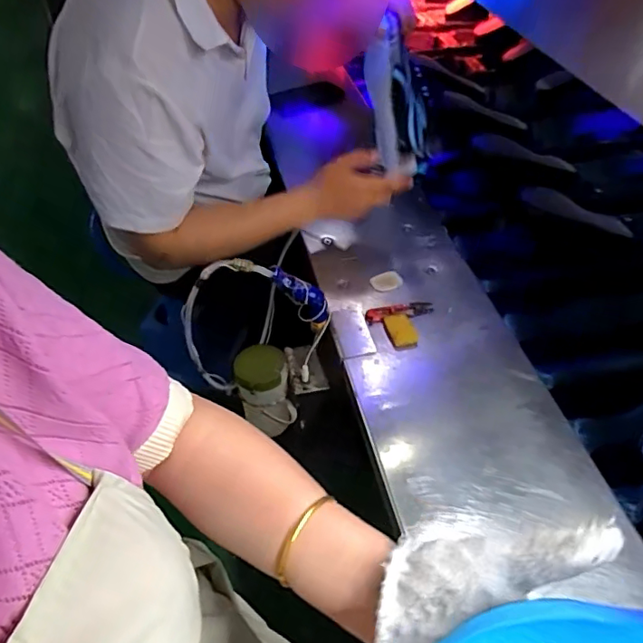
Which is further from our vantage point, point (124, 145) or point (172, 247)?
point (172, 247)

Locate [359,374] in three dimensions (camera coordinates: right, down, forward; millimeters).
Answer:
(49, 69, 692)

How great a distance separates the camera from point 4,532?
206 millimetres

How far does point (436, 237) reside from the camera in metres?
0.891

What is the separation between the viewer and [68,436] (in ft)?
0.836

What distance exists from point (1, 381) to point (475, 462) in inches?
19.84

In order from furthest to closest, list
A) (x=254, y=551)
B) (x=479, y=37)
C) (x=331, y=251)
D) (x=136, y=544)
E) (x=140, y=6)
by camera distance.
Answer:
(x=479, y=37)
(x=331, y=251)
(x=140, y=6)
(x=254, y=551)
(x=136, y=544)

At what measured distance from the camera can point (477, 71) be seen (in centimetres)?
145.7

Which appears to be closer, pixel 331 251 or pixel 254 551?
pixel 254 551

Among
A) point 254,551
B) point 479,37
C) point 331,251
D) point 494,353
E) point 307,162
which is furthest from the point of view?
point 479,37

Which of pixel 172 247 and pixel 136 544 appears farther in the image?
pixel 172 247

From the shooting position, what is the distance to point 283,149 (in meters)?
1.160

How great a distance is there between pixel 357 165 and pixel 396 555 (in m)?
0.596

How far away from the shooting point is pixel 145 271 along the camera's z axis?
102.1 cm

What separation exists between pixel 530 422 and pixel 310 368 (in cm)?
29.7

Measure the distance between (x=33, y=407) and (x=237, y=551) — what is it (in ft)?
0.581

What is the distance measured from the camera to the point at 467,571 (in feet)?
0.930

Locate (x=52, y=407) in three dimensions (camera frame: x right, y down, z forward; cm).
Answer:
(-12.3, 3.9, 24.3)

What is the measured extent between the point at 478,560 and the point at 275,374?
469 millimetres

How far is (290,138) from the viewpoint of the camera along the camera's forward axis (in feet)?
3.777

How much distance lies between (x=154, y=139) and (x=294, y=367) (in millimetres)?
351

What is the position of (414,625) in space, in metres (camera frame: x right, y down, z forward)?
(0.050, 0.162, 0.284)

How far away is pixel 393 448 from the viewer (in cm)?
63.0
